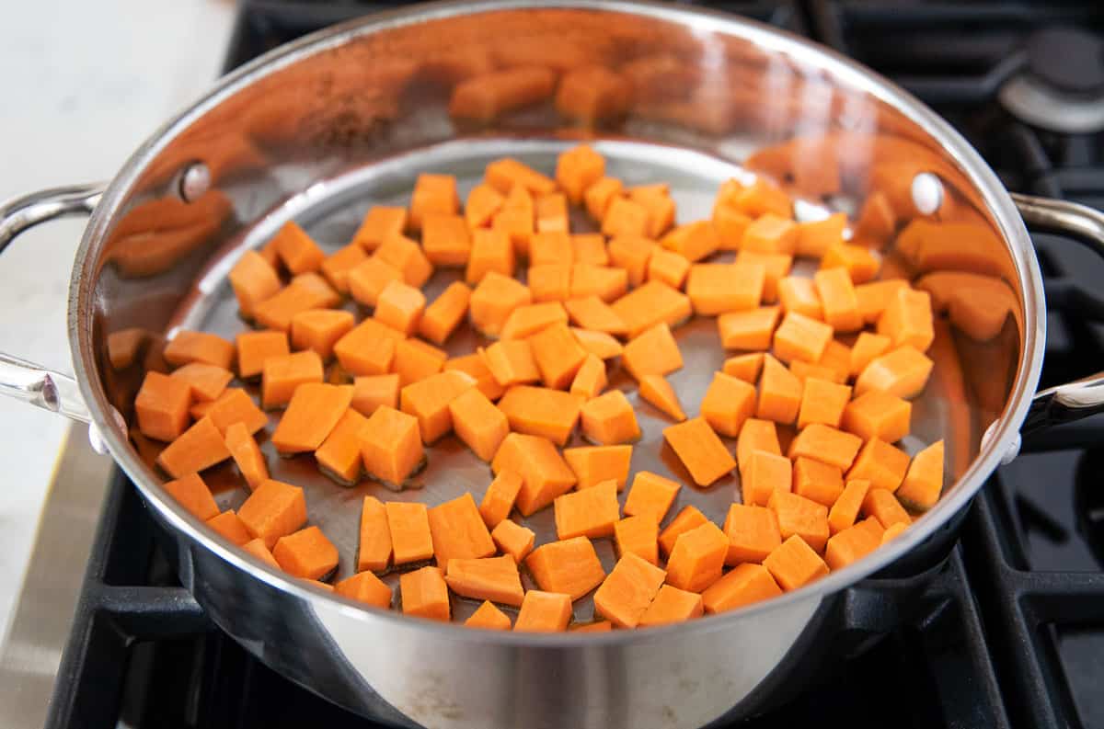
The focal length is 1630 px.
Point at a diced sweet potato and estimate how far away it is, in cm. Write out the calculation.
Position in the image: (567, 567)
Edge pixels: (525, 563), (605, 573)
Size in pixels = sqrt((605 - 525)^2 + (573 - 563)^2) = 81 px
Physical size: about 2.4 cm
Depth = focal length * physical size / size in pixels = 1630 * 2.4 / 81 = 48.3 cm
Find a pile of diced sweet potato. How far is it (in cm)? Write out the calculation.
Position in the image: (559, 388)
Edge pixels: (134, 404), (924, 382)
Size in pixels = sqrt((924 - 134)^2 + (404 - 382)^2) = 790 px
Physical size: about 25.6 cm
Depth = focal length * physical size / size in pixels = 1630 * 25.6 / 790 = 52.8 cm
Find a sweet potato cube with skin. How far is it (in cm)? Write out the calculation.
Position in the image: (541, 412)
Edge pixels: (498, 402), (578, 420)
Size in pixels = sqrt((578 - 498)^2 + (420 - 402)^2) = 82 px
Physical size: about 2.6 cm
Depth = focal length * physical size / size in pixels = 1630 * 2.6 / 82 = 51.7 cm
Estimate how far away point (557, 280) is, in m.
0.561
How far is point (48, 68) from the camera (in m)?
0.648
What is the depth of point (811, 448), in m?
0.513
